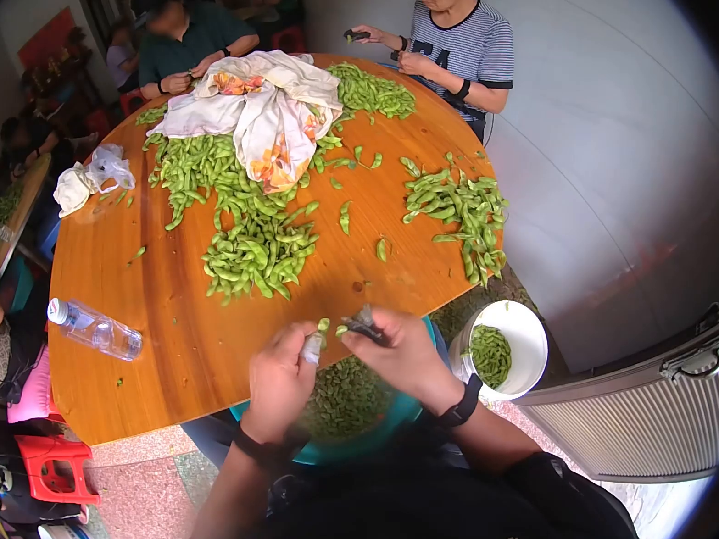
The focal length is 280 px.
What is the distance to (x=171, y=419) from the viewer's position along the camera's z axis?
30.6 centimetres

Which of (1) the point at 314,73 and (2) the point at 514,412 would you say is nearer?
(1) the point at 314,73

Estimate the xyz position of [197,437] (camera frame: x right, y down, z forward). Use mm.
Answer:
(-309, 333, 411)

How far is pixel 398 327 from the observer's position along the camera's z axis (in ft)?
0.91

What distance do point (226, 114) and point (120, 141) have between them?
2.185ft

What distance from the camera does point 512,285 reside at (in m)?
1.35

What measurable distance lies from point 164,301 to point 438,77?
89.8 centimetres

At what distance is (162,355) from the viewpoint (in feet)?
1.15

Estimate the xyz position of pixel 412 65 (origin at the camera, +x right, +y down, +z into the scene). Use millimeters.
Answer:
(173, -611, 676)

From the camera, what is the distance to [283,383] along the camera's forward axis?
10.43 inches

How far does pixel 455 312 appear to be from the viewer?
4.109 ft

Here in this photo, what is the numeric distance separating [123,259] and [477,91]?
103.1 centimetres

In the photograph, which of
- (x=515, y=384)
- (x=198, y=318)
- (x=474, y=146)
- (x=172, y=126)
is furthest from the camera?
(x=515, y=384)

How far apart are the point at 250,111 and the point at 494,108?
29.05 inches

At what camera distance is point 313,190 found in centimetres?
49.4

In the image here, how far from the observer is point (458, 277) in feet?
1.40

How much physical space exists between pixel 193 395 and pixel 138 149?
755 millimetres

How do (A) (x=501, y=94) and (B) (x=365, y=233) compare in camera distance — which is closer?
(B) (x=365, y=233)

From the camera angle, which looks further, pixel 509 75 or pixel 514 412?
pixel 514 412

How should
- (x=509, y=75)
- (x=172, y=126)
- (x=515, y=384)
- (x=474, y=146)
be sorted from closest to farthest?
(x=172, y=126) → (x=474, y=146) → (x=509, y=75) → (x=515, y=384)

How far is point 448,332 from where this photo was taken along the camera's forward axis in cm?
118.0

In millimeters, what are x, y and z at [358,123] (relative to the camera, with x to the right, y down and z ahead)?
(3, -339, 594)

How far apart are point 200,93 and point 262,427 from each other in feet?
1.93
